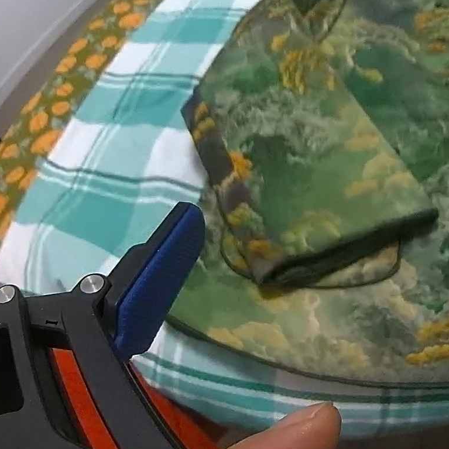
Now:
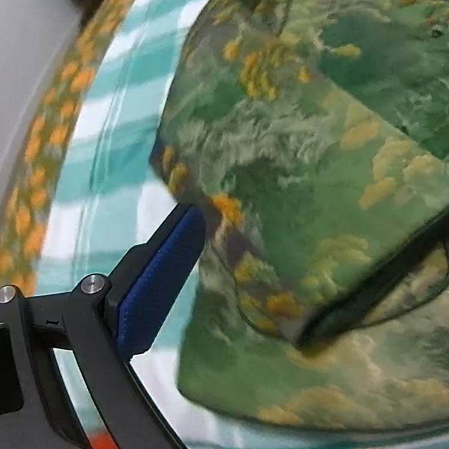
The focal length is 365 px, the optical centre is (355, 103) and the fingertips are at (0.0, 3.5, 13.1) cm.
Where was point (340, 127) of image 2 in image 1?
[348, 132]
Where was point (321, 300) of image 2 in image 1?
[293, 253]
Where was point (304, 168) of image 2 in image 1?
[309, 154]
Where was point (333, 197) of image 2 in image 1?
[326, 181]
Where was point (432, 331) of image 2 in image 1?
[368, 306]
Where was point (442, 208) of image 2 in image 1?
[406, 215]
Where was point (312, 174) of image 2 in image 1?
[314, 159]
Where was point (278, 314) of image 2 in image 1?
[254, 254]
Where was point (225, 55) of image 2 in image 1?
[272, 45]
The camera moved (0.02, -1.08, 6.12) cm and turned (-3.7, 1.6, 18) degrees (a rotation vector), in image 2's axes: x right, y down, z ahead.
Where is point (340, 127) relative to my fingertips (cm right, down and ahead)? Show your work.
In image 1: (348, 132)
Lens distortion: small
Without the rotation = (348, 132) rotated by (3.7, -1.6, -18) degrees = (344, 111)
Shift in y = 111 − 127 = -16 px
Pixels from centre = 111 − 103 = 8 px
Depth = (focal length × move down − pixels from centre × move ahead) / shift = (365 × (-1.08) − 8 × 6.12) / (-16) = (-394.2 − 48.96) / (-16) = -443.16 / (-16) = 27.7 cm
Right of the camera = (x − centre x) × depth / focal length = (340 − 355) × 27.7 / 365 = -1.1 cm
Down from the camera = (y − centre y) × depth / focal length = (127 − 103) × 27.7 / 365 = 1.8 cm
Offset = (right, down, depth) − fingertips = (-1.1, 1.8, 27.7) − (0.0, 3.5, 13.1) = (-1.1, -1.7, 14.6) cm
Between the fingers? no
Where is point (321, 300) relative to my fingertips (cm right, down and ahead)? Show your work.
In image 1: (293, 253)
Lens distortion: too large to triangulate
Depth ≈ 17.8 cm
Right of the camera ≈ -1.8 cm
Down from the camera ≈ 10.8 cm
Offset = (right, down, depth) − fingertips = (-1.8, 10.8, 17.8) − (0.0, 3.5, 13.1) = (-1.8, 7.3, 4.7) cm
Between the fingers? no
